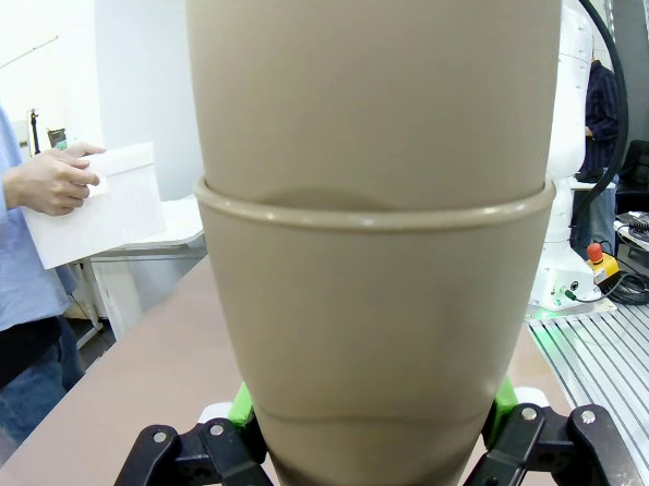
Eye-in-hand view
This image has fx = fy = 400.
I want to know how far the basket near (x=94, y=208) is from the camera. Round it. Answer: 52 cm.
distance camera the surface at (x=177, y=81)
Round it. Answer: 250 cm.
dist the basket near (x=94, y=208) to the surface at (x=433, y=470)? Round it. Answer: 58 cm.
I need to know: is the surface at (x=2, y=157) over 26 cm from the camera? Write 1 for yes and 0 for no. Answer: 1
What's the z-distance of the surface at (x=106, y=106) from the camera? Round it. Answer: 177 cm.
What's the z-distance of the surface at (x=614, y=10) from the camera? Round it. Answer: 266 cm.
